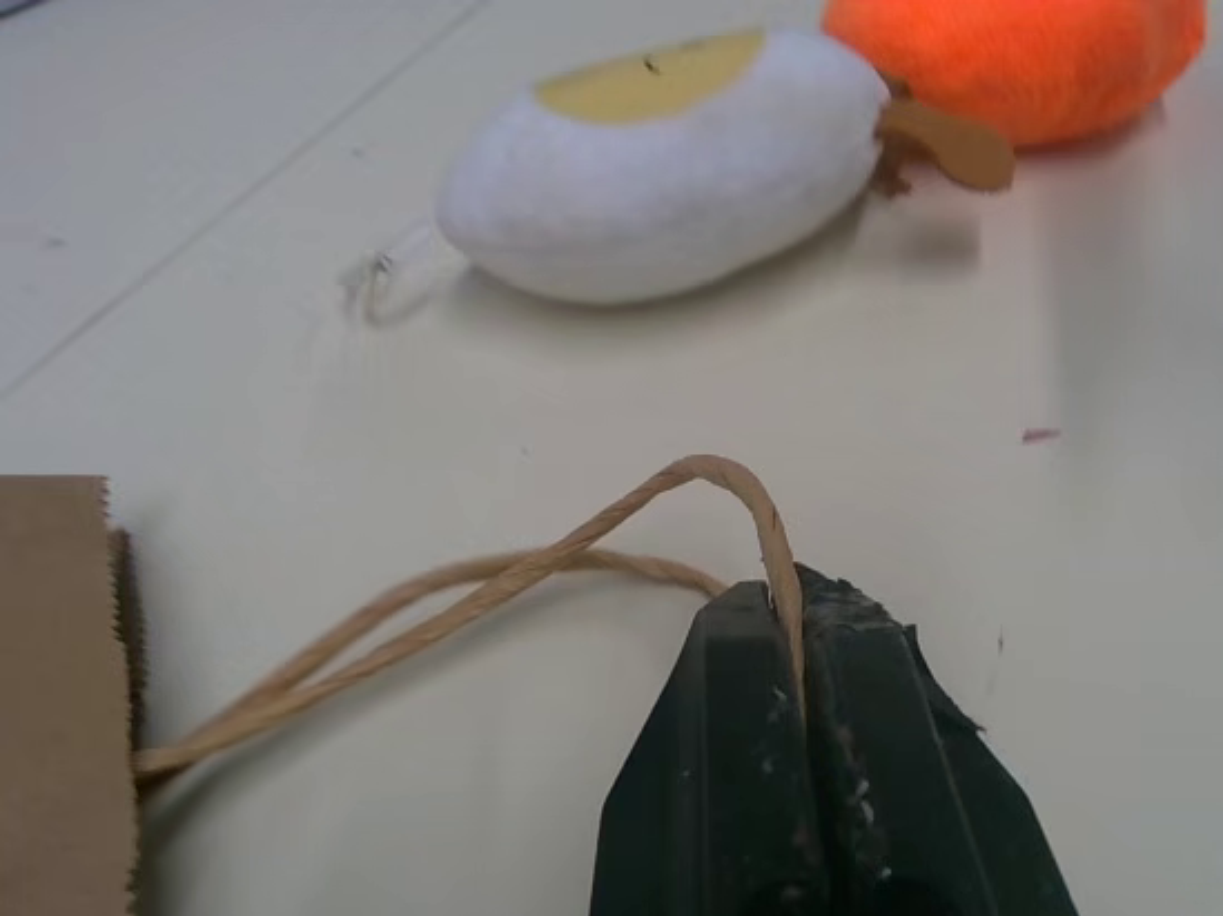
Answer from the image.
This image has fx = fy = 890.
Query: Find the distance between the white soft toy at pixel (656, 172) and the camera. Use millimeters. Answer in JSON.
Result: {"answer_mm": 168}
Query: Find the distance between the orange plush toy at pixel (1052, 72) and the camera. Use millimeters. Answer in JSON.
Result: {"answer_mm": 192}
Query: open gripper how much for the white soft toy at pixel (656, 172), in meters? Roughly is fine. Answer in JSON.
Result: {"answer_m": 0.05}
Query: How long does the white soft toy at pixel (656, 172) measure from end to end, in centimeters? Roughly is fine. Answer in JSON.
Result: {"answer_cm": 10}
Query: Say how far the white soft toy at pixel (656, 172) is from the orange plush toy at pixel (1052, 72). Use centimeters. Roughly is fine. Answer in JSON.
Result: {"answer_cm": 9}
